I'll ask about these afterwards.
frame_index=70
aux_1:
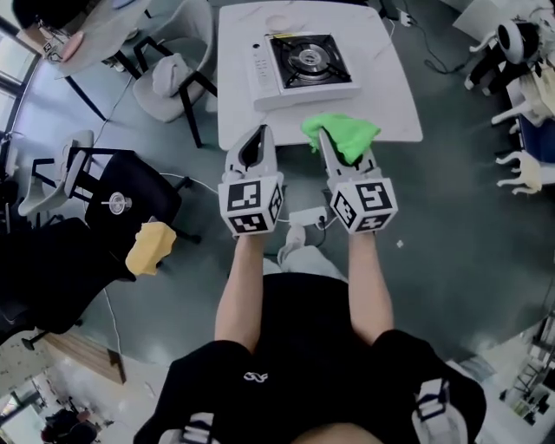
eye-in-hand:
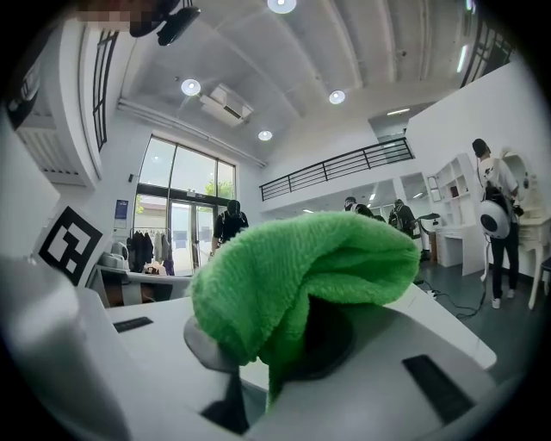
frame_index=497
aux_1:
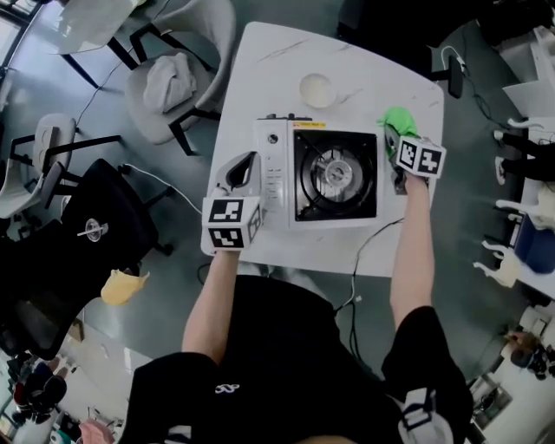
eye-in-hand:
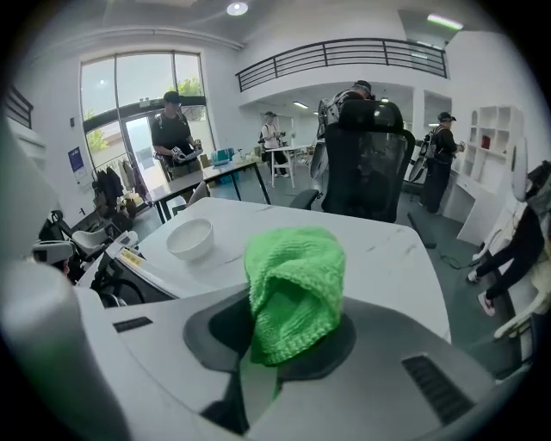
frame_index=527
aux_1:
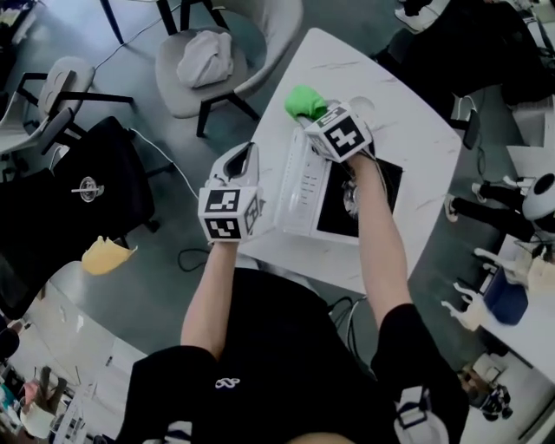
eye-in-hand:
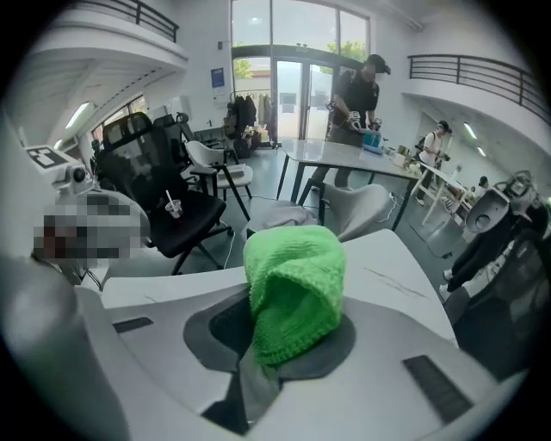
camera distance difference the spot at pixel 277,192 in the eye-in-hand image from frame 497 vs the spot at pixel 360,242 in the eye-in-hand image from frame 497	2.24 meters
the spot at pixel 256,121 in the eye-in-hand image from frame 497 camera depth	4.48 meters
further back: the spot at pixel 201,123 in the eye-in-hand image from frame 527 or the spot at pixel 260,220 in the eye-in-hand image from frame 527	The spot at pixel 201,123 in the eye-in-hand image from frame 527
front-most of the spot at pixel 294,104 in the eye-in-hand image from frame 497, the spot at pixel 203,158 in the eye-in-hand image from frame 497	The spot at pixel 203,158 in the eye-in-hand image from frame 497
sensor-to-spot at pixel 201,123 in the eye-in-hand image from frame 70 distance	3.67 meters
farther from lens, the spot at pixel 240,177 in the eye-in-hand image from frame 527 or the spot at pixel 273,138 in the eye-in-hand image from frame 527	The spot at pixel 273,138 in the eye-in-hand image from frame 527
